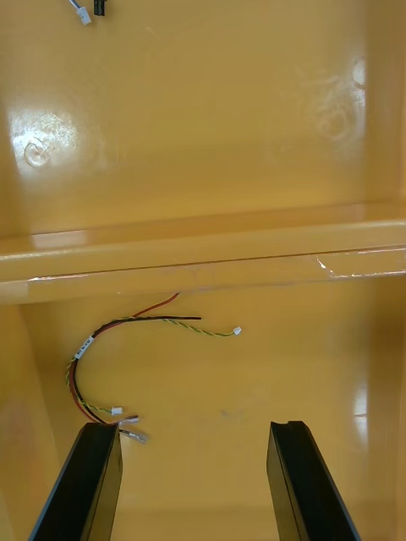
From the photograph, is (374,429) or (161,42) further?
(374,429)

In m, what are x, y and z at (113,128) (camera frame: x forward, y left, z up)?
(0.232, 0.057, 0.099)

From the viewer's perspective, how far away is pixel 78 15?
21.6 cm

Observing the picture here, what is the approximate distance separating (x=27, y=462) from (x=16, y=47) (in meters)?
0.299

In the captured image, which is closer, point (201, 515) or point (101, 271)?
point (101, 271)

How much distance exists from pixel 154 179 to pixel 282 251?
11.0cm

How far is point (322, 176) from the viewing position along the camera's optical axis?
0.235m

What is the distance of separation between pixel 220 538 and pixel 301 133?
14.28 inches

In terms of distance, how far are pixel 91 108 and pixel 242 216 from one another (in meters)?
0.129

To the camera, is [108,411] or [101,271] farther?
[108,411]

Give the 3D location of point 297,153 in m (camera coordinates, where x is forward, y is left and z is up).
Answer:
(0.232, -0.071, 0.081)

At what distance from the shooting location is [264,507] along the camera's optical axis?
302 mm

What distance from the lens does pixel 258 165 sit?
234 mm

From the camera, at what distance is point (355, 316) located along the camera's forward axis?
25.7cm

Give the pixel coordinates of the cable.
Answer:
[85,347]

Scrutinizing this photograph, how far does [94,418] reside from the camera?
287 mm

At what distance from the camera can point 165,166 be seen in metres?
0.237

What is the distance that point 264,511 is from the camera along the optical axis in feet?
0.995
